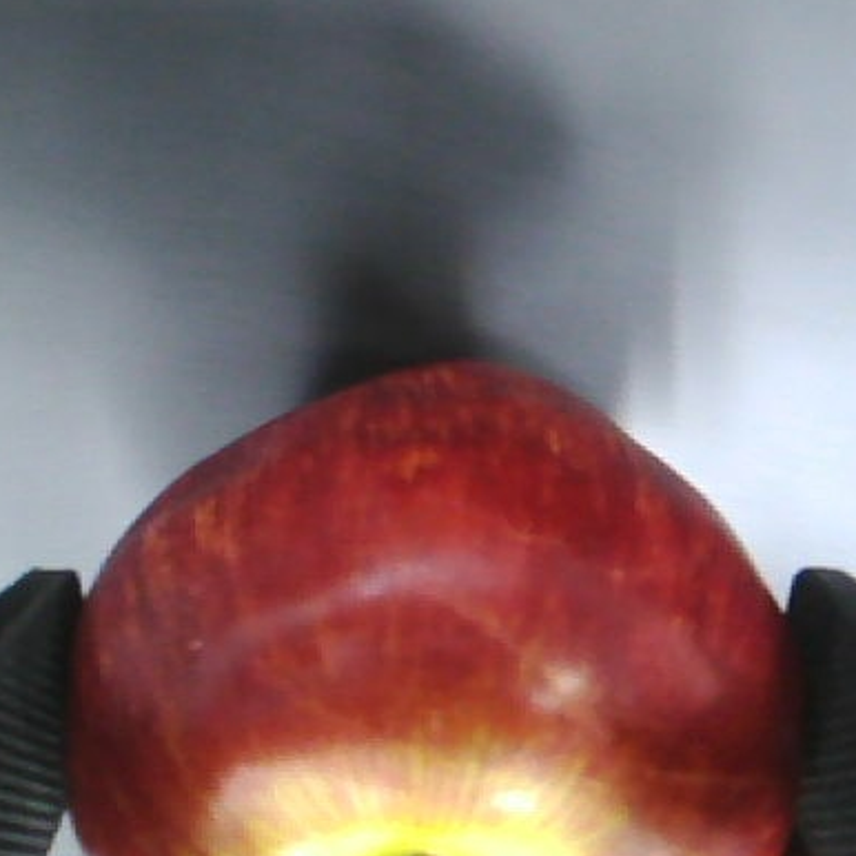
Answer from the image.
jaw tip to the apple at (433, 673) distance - 3 centimeters
